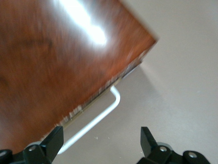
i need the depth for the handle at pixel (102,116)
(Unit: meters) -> 0.389 meters
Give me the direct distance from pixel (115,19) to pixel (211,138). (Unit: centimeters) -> 41.0 centimeters
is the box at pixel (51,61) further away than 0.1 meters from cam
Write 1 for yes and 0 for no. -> 1
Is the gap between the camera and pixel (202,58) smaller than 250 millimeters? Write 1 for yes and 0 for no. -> 0
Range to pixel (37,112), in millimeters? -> 188 millimeters
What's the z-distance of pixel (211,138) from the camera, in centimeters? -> 36.5 centimeters
